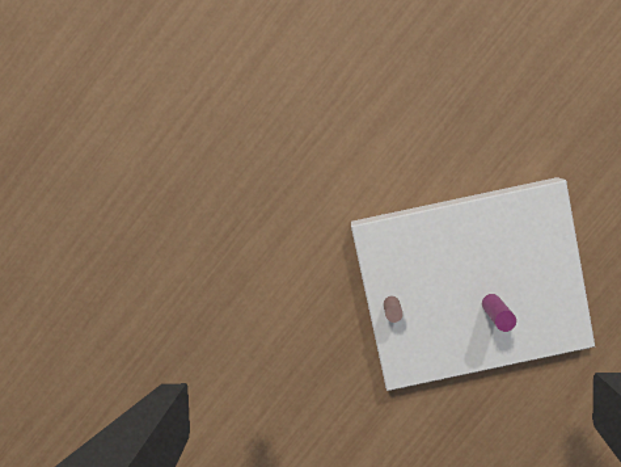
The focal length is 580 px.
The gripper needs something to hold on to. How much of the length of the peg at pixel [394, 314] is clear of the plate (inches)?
~0.4 in
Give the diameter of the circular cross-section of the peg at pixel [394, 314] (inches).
~0.2 in
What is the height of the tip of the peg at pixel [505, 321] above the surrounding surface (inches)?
~0.7 in
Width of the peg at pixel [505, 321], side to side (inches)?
~0.3 in
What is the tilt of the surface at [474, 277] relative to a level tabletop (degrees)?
~0 degrees
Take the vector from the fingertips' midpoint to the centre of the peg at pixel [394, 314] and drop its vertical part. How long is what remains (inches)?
~0.4 in
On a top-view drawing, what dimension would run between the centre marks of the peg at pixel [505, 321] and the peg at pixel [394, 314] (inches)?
~1.4 in
